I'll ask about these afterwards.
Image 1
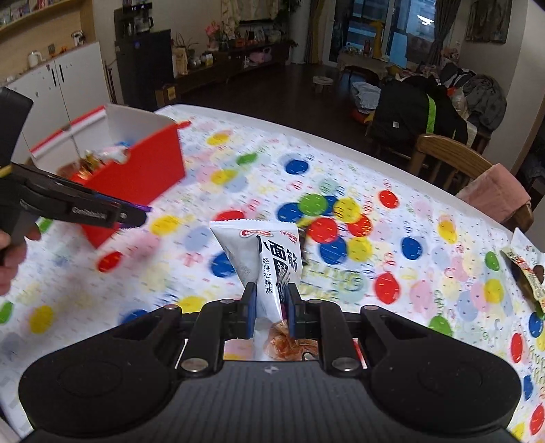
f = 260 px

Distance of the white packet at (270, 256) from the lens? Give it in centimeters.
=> about 14 cm
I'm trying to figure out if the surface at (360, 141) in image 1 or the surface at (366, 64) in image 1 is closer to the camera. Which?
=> the surface at (360, 141) in image 1
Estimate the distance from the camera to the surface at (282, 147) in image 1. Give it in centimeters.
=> about 50 cm
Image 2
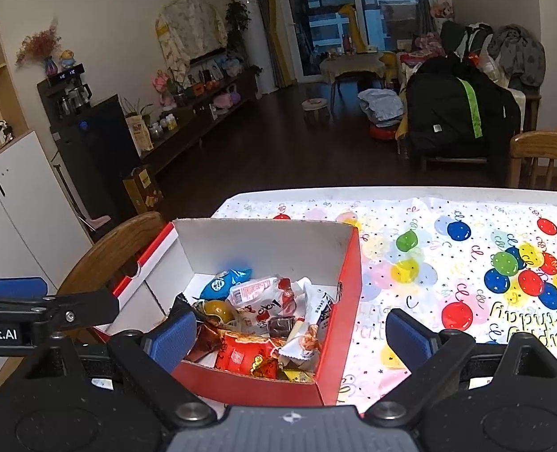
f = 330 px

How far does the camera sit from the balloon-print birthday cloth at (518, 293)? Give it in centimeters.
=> about 36 cm
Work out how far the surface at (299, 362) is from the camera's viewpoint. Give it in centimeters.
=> about 32 cm
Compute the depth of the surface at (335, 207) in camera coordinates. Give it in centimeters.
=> about 61 cm
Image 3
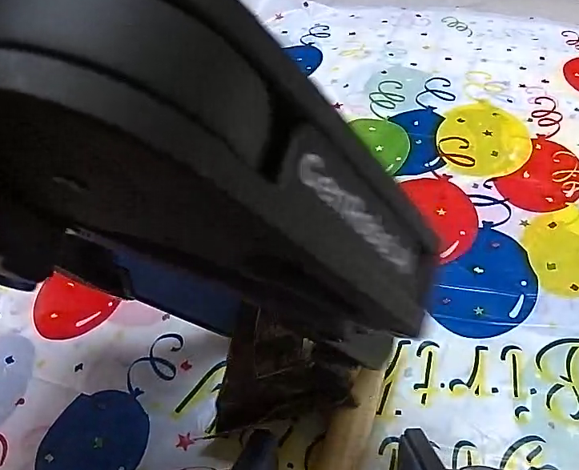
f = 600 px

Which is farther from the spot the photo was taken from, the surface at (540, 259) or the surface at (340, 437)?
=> the surface at (540, 259)
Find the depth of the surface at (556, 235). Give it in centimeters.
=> about 21 cm
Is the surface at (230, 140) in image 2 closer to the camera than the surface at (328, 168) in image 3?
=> no
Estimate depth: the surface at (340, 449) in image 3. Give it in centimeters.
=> about 16 cm
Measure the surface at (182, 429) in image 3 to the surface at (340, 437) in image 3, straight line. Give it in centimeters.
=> about 5 cm
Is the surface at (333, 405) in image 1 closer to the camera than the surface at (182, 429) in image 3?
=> yes
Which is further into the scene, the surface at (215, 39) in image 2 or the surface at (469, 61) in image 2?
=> the surface at (215, 39) in image 2
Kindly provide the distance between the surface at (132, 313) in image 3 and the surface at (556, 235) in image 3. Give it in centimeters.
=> about 16 cm
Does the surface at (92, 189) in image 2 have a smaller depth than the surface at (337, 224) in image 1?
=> no
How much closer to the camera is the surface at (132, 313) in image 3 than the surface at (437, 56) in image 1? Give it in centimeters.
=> 272 cm
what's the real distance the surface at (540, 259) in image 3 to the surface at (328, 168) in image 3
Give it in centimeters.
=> about 15 cm
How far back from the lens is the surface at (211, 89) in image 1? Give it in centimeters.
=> about 280 cm
